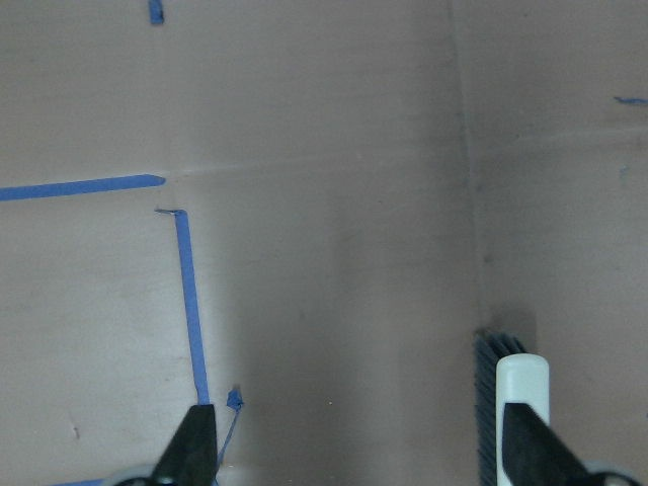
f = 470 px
the surface at x=264, y=254 depth (from camera)	38cm
camera range to the surface at x=580, y=114	39cm
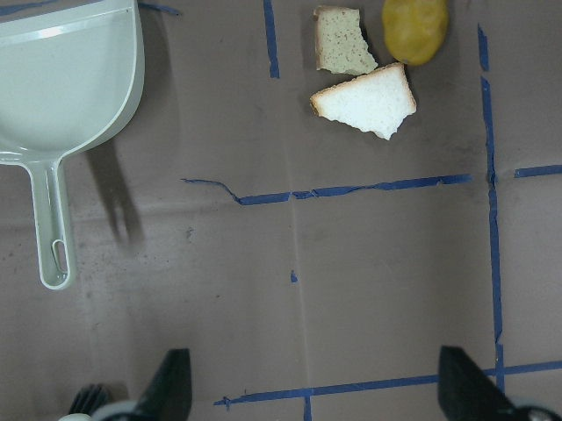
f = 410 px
the surface at x=330, y=282 depth (from camera)	48cm
camera range to the surface at x=255, y=373	49cm
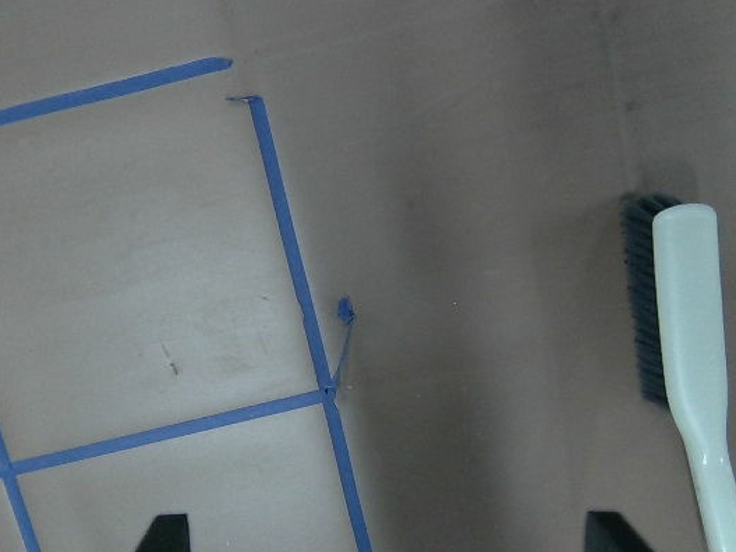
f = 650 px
the surface at x=102, y=145 depth (from camera)	44cm
camera range to the surface at x=294, y=62	44cm
